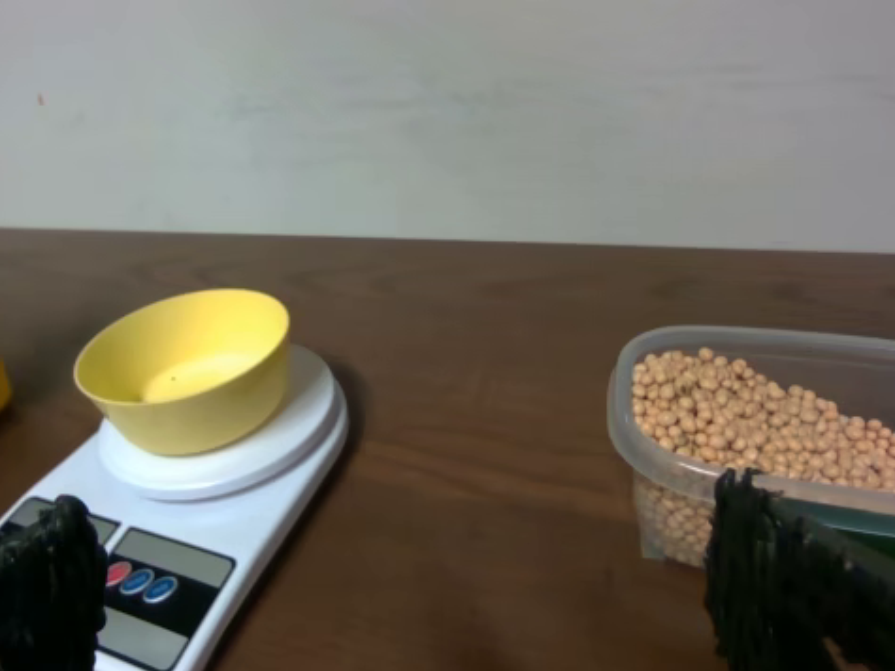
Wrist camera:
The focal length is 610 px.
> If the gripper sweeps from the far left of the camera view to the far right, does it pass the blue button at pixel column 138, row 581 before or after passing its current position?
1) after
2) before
2) before
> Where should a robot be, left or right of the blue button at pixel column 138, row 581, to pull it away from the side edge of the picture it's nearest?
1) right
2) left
1) right
